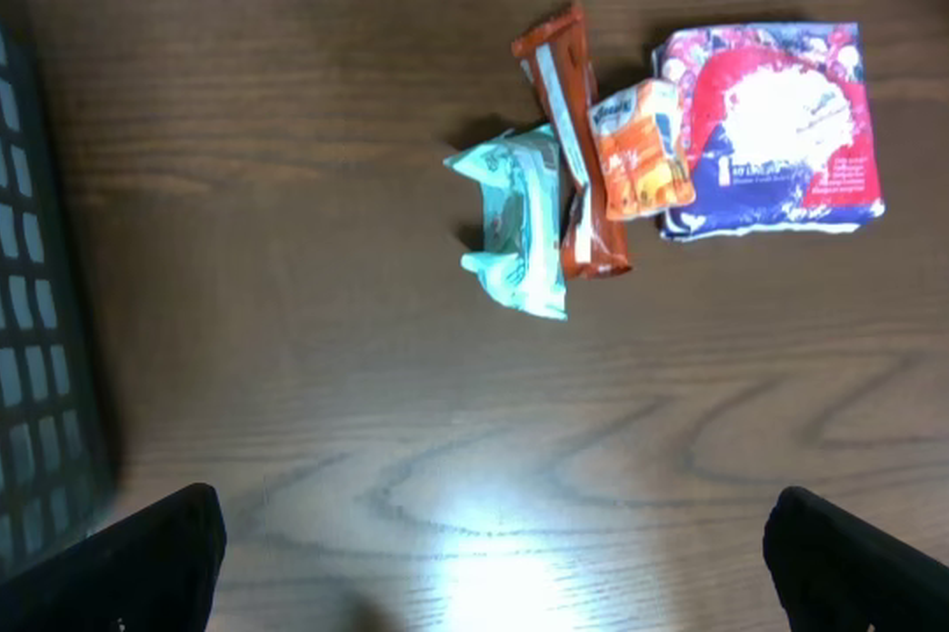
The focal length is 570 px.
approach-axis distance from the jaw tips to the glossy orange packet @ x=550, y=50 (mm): 331
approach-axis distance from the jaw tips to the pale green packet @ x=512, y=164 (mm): 267
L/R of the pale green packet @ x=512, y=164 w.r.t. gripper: right
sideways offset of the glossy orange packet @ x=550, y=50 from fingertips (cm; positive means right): +4
